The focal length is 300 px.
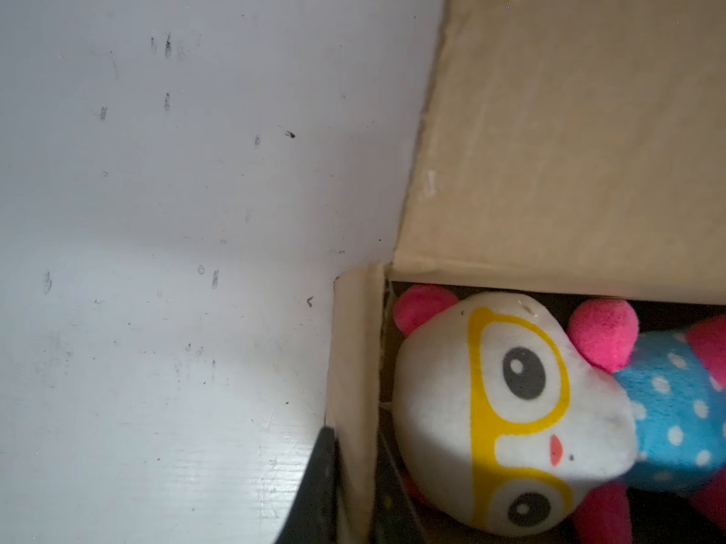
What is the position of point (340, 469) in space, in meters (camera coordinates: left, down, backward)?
(0.006, 0.050, -0.084)

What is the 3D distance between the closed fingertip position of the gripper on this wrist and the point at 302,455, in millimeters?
141

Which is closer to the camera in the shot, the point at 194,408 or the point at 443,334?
the point at 443,334

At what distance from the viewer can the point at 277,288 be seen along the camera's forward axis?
0.212 m

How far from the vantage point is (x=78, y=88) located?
189 mm

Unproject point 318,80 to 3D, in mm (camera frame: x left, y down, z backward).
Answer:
(34, -136, -226)

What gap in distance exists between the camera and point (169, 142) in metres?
0.201

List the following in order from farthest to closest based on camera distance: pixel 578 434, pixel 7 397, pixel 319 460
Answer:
1. pixel 7 397
2. pixel 578 434
3. pixel 319 460

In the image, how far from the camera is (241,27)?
0.705ft

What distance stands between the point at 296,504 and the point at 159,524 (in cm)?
19.9

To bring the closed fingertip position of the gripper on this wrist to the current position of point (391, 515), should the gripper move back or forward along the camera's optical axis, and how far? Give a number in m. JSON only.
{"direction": "back", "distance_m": 0.032}

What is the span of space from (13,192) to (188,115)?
0.115 m

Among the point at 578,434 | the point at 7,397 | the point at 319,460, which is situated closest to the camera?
the point at 319,460

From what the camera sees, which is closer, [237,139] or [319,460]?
[319,460]

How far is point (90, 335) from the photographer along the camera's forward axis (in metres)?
0.185

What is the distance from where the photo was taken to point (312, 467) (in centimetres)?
7.6

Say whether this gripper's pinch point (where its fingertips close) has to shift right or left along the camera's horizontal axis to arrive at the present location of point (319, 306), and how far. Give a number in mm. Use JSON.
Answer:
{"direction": "left", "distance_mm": 26}

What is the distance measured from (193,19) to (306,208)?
0.148m

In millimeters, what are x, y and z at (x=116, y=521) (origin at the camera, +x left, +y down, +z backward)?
(154, 145, -185)

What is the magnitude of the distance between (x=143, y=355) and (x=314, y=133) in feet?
0.602

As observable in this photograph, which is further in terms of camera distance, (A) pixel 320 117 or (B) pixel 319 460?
(A) pixel 320 117

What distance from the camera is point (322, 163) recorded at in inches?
8.81

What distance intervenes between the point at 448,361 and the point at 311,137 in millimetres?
171

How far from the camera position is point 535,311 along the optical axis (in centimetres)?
16.7

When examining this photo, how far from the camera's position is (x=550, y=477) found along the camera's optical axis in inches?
5.71

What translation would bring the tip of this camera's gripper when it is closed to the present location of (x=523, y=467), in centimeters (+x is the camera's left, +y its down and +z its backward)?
(-7.8, 3.4, -4.9)
